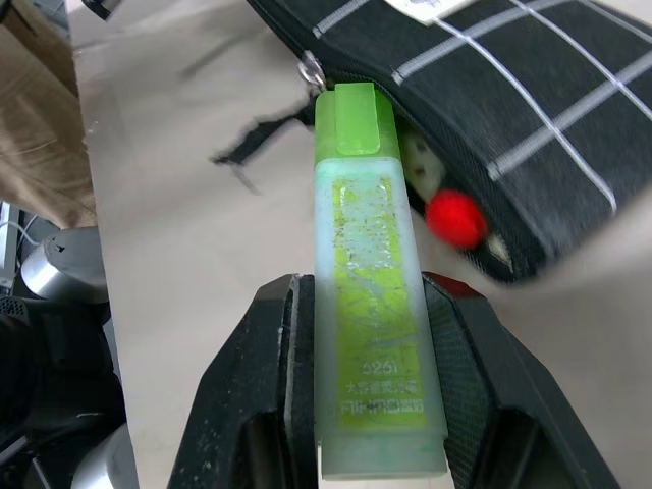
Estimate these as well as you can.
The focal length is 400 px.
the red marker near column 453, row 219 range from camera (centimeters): 11.8
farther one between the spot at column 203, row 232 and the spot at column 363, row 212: spot at column 203, row 232
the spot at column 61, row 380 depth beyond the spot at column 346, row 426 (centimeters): 24.0
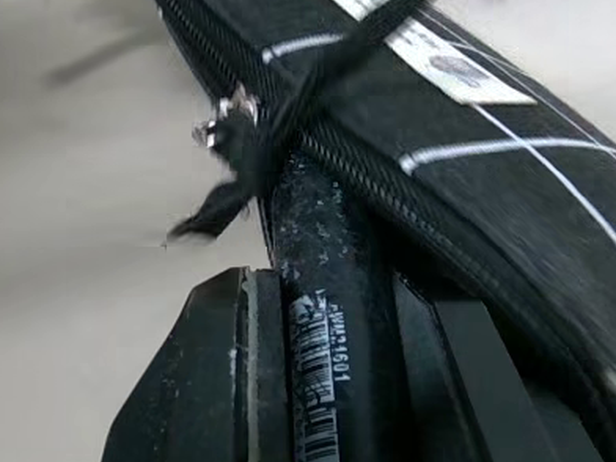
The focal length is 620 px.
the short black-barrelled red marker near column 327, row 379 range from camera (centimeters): 7.1
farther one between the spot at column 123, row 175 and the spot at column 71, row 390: spot at column 123, row 175
